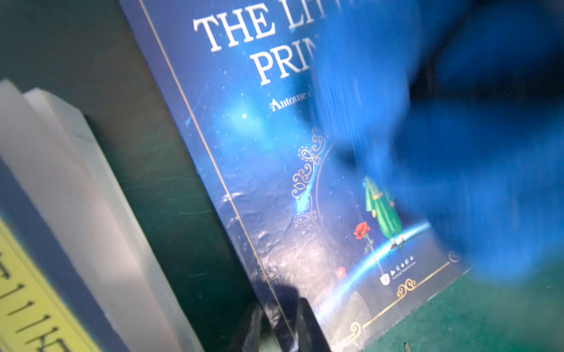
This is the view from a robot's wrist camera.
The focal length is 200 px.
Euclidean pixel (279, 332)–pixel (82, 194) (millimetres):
99
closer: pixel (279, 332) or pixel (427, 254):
pixel (279, 332)
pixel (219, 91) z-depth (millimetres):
90
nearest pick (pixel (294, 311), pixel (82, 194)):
pixel (82, 194)
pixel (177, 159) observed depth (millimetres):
87
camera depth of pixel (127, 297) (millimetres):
77
